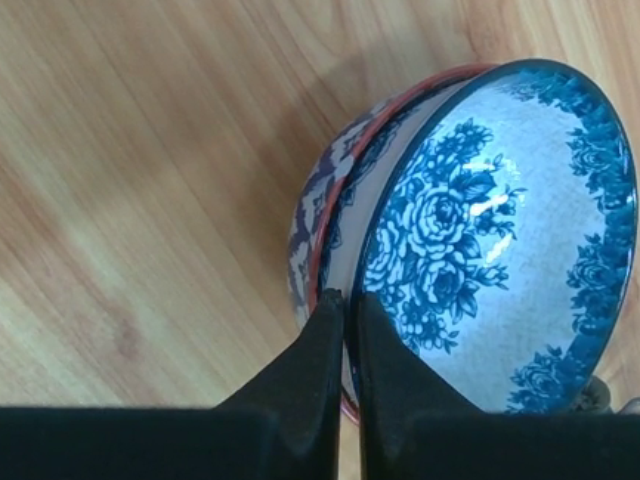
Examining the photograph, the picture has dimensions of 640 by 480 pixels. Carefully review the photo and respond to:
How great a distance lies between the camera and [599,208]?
7.86 inches

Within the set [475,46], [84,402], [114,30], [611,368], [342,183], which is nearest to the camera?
[342,183]

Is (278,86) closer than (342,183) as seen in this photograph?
No

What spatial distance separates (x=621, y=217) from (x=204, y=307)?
0.137 m

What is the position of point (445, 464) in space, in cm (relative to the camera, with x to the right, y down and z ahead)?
(0.7, 1.2, 3.3)

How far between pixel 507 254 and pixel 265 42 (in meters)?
0.104

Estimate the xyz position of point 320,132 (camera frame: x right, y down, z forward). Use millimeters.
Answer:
(0, -36, 215)

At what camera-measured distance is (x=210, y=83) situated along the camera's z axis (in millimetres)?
192

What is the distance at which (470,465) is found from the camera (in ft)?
0.107

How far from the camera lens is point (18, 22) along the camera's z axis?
16.3cm

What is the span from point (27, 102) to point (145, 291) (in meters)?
0.063

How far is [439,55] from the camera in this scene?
9.19 inches

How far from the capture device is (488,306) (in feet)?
0.692

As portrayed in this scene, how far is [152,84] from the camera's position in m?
0.184

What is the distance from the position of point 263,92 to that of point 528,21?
0.400 ft

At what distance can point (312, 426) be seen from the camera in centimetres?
7.5

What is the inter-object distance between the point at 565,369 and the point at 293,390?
144mm

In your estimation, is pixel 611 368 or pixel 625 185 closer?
pixel 625 185

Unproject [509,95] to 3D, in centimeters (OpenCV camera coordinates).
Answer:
(5.5, -4.2, 18.0)

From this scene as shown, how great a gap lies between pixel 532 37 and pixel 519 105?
3.53 inches

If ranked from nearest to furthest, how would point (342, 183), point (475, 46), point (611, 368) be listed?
1. point (342, 183)
2. point (475, 46)
3. point (611, 368)

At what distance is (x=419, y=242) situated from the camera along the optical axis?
201mm

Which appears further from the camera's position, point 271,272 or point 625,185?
point 271,272
